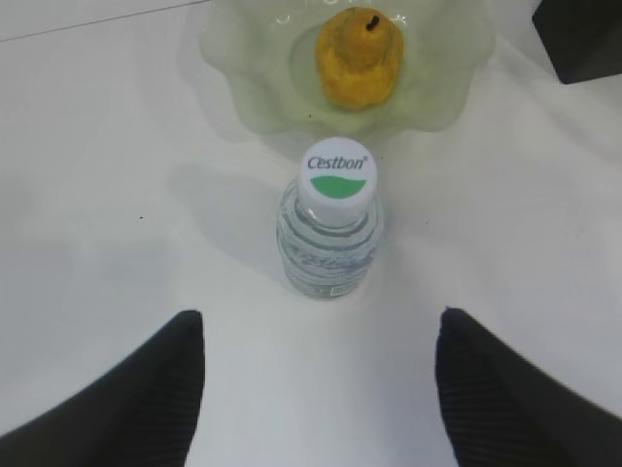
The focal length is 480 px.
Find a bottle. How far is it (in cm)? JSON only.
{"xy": [331, 221], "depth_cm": 19.5}
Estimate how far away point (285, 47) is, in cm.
41.4
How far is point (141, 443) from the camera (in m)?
0.081
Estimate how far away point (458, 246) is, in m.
0.361
